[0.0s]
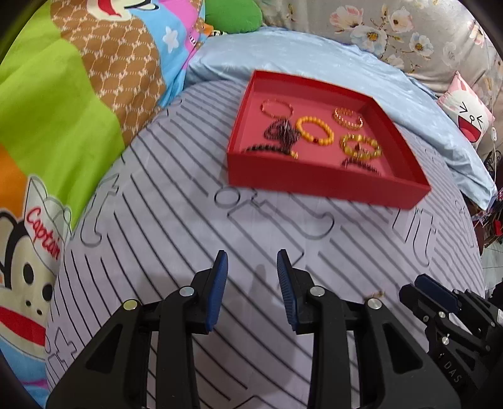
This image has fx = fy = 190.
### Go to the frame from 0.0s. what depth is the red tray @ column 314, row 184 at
The red tray @ column 314, row 184 sits about 0.180m away.

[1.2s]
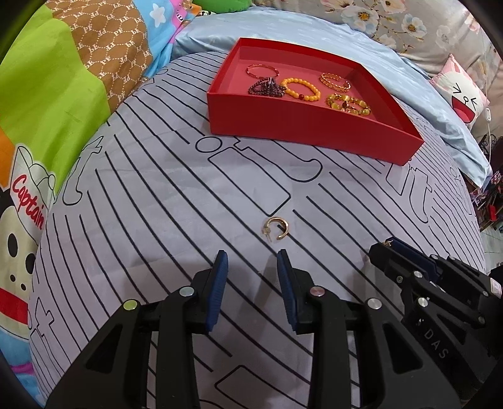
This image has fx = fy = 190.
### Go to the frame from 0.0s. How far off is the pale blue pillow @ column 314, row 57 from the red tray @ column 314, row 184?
Estimated: 0.541m.

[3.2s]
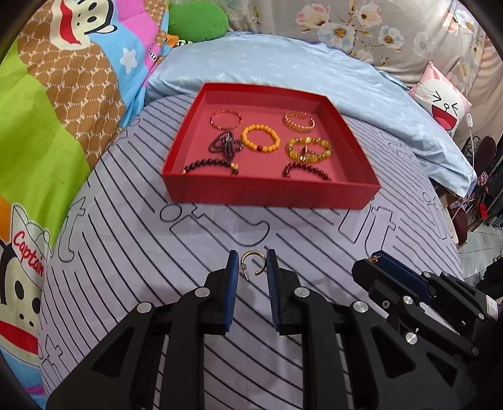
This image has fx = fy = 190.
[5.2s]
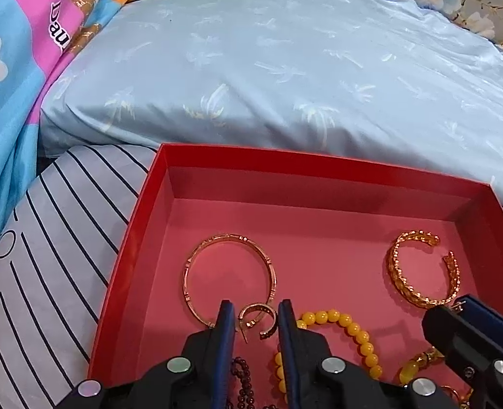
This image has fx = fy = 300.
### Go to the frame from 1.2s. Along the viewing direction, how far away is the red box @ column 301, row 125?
Approximately 0.164m.

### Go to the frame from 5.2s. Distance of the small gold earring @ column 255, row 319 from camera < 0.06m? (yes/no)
no

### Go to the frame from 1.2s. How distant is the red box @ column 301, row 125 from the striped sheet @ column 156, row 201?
That's roughly 0.143m.

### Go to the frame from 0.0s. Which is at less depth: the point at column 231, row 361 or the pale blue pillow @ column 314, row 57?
Should be the point at column 231, row 361.

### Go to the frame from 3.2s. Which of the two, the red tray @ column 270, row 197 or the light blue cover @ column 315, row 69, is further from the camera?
The light blue cover is the farther one.

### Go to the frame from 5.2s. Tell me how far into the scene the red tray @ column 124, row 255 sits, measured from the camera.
The depth is 0.126m.

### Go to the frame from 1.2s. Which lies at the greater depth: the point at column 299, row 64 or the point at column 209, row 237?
I think the point at column 299, row 64.

